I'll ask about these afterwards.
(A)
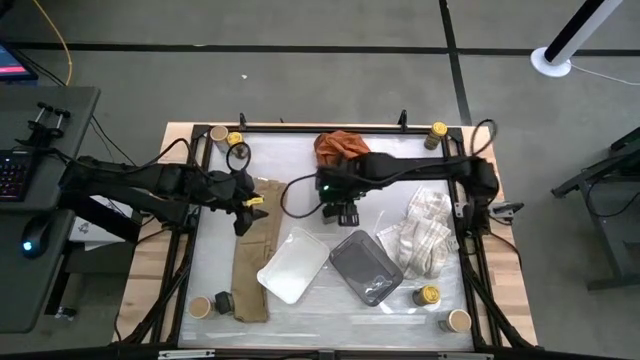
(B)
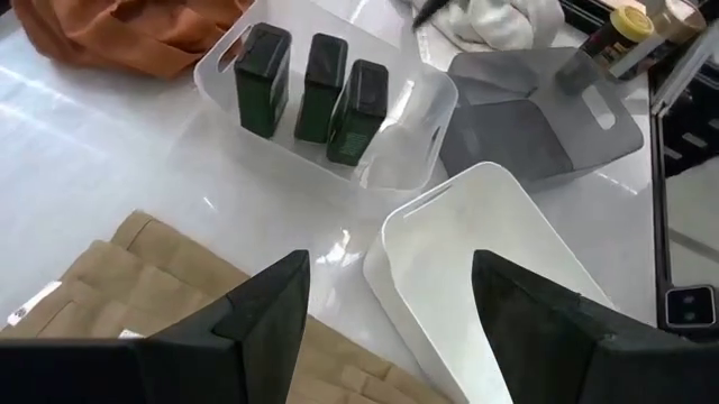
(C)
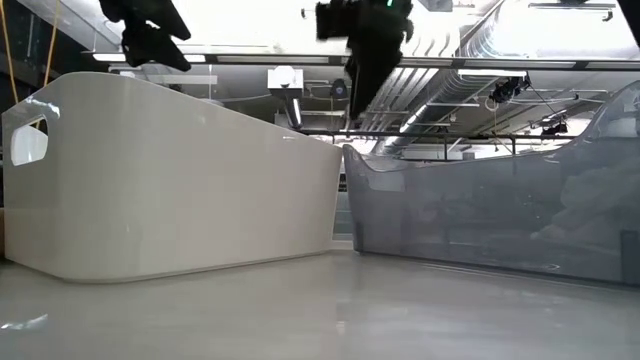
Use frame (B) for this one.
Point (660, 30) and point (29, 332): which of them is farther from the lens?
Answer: point (660, 30)
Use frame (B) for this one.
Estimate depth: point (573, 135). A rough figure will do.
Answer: 0.45 metres
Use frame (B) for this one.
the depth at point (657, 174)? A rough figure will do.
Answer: 0.49 metres
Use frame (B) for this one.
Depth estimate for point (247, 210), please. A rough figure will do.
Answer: 0.32 metres
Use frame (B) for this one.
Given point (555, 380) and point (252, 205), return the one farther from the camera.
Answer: point (252, 205)
